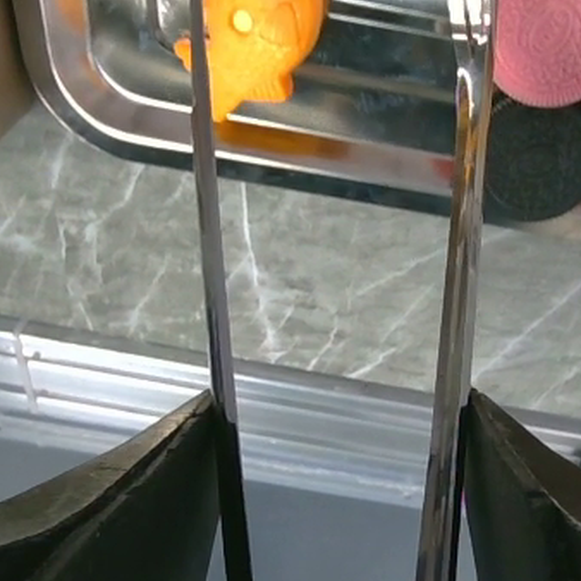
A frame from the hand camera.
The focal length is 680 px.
> Suppose the orange figure-shaped cookie at 255,21 leans over sideways onto the dark round at 544,160. Which side of the orange figure-shaped cookie at 255,21 should be propped, right or left, camera's view?
Right
> If this photo were flipped left-to-right, would the orange figure-shaped cookie at 255,21 appear to the left or right of the dark round at 544,160?
Right
> If a tag for the gripper must sit beside it facing the pink ridged round at 561,26, should it go on the gripper's left or right side?
Right
